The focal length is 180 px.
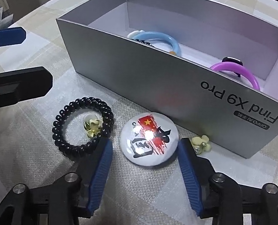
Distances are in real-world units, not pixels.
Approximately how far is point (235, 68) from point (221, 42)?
3.3 centimetres

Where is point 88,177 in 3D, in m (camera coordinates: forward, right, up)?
(0.078, -0.023, -0.030)

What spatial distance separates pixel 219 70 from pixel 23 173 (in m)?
0.199

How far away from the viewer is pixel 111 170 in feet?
0.400

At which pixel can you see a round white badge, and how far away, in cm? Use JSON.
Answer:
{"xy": [149, 138], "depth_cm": 12.5}

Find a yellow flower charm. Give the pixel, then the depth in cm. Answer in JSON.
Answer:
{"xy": [93, 125], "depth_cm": 13.5}

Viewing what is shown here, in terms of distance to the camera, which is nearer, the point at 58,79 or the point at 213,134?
the point at 213,134

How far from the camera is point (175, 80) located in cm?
10.2

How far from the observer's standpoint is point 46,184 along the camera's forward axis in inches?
4.56

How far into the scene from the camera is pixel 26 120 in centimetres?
14.7

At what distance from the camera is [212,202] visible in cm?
6.8

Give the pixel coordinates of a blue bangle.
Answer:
(164, 39)

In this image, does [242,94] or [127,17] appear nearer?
[242,94]

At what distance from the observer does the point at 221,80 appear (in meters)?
0.082

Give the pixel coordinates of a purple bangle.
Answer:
[244, 72]

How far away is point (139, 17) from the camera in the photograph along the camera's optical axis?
0.632 ft

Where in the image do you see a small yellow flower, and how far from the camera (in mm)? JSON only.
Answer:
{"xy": [201, 142], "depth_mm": 122}

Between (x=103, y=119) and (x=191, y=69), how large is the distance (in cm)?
7.9

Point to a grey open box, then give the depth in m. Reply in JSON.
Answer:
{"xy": [253, 111], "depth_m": 0.083}

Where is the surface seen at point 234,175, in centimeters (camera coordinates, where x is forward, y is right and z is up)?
(11.3, 6.8, -4.7)

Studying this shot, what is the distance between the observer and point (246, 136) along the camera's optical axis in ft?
0.329

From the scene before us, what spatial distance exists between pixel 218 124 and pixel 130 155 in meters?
0.061

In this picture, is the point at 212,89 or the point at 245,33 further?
the point at 245,33
